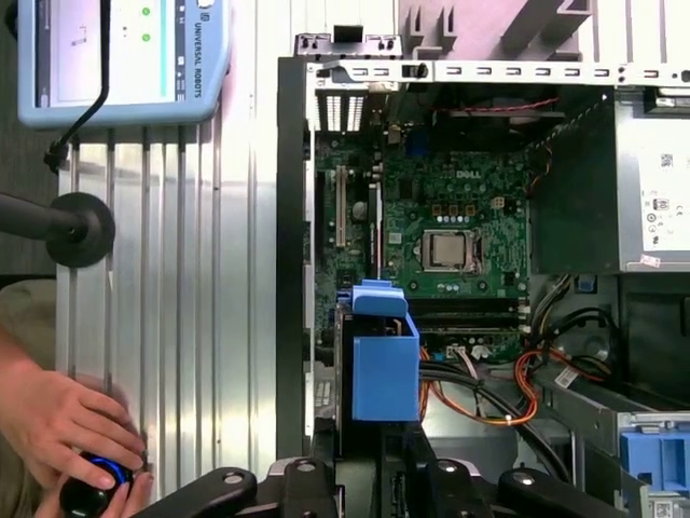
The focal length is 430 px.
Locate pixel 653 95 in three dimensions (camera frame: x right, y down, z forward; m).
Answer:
(0.232, -0.127, 0.317)

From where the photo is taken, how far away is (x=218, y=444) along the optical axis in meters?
0.467

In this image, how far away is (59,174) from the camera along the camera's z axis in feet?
1.554

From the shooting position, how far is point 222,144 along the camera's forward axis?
47.8 cm

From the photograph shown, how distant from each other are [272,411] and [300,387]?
0.626ft

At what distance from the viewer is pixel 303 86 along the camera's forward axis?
1.008 ft

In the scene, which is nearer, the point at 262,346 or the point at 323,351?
the point at 323,351

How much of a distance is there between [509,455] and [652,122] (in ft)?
1.168

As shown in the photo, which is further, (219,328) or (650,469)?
(219,328)

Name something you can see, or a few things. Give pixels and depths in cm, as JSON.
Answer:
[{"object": "black knob", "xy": [93, 494], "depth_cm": 41.2}, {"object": "disk", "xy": [385, 372], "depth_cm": 12.6}, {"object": "pendant", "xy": [119, 53], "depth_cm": 44.6}]

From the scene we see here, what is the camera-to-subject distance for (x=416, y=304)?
0.452 m

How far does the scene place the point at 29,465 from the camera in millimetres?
422

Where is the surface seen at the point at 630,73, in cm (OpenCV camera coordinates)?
(21.1, -14.1, 31.2)

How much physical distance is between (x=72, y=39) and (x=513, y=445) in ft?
2.136

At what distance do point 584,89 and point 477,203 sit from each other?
0.537 ft

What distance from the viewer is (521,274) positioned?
46.2 cm

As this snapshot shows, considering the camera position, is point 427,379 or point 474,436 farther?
point 474,436

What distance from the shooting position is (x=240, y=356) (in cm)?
46.9
